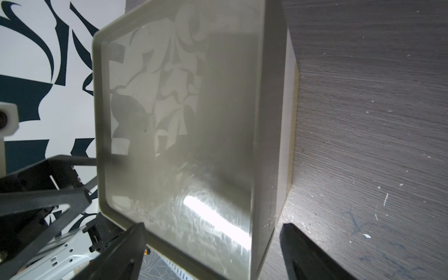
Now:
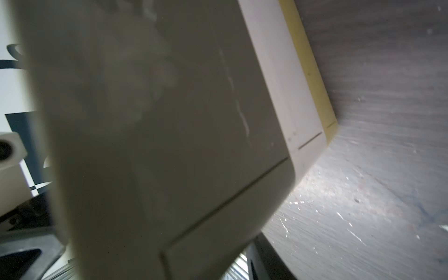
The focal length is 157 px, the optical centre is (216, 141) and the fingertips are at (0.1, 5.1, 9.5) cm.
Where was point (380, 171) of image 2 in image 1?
[333, 193]
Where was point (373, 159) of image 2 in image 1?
[330, 184]
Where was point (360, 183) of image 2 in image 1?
[320, 200]
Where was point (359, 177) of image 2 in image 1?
[320, 196]
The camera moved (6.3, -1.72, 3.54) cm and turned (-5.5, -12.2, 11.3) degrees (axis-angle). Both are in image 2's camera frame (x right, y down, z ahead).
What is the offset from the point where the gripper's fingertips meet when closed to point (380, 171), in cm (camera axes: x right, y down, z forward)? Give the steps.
In image 1: (333, 193)
Lens distortion: small
Without the rotation = (333, 193) rotated by (5.5, 12.2, -11.3) degrees = (401, 154)
Disparity in x = 401 − 380 = 21 px
Pixels from centre = 401 − 216 = 185 px
Depth = (focal length × move right − pixels from centre × move ahead) ÷ disparity = (157 × 6.3 − 185 × 3.54) ÷ 21 = (989.1 − 654.9) ÷ 21 = 334.2 ÷ 21 = 15.9 cm
Right of the camera ≈ 16.7 cm
Down from the camera ≈ 2.9 cm
Offset = (right, down, depth) − fingertips = (16.7, 2.9, 15.9) − (0.1, 5.1, 9.5) = (16.6, -2.2, 6.4) cm
If I closed now, would that point be between the fingertips? no
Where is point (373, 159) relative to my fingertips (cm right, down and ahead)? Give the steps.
In image 1: (330, 184)
Lens distortion: small
Without the rotation = (330, 184) rotated by (5.5, 12.2, -11.3) degrees = (395, 144)
Disparity in x = 395 − 373 = 22 px
Pixels from centre = 395 − 216 = 179 px
Depth = (focal length × move right − pixels from centre × move ahead) ÷ disparity = (157 × 6.3 − 179 × 3.54) ÷ 22 = (989.1 − 633.66) ÷ 22 = 355.44 ÷ 22 = 16.2 cm
Right of the camera = (x − centre x) × depth ÷ focal length = (373 − 216) × 16.2 ÷ 157 = 16.2 cm
Down from the camera = (y − centre y) × depth ÷ focal length = (159 − 141) × 16.2 ÷ 157 = 1.9 cm
Offset = (right, down, depth) − fingertips = (16.2, 1.9, 16.2) − (0.1, 5.1, 9.5) = (16.1, -3.2, 6.7) cm
If I closed now, would that point be between the fingertips? no
